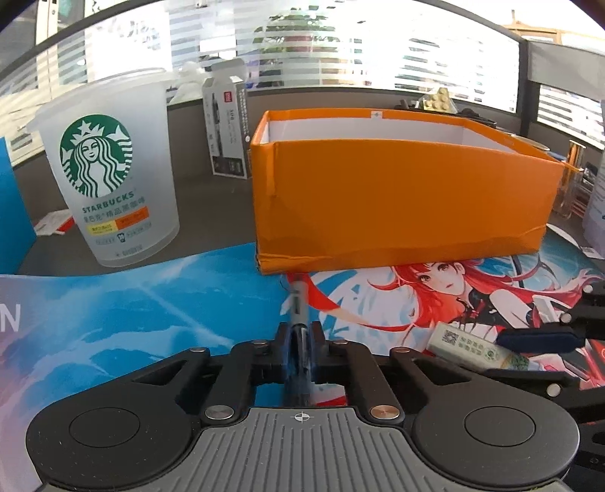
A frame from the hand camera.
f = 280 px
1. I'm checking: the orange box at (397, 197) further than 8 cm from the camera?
Yes.
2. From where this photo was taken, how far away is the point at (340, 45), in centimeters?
36.7 cm.
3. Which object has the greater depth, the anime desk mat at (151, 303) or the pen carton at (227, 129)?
The pen carton.
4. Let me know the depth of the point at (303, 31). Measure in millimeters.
343 mm.
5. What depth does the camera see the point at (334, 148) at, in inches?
6.1 in.
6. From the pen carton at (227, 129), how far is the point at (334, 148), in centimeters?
27.6 cm.
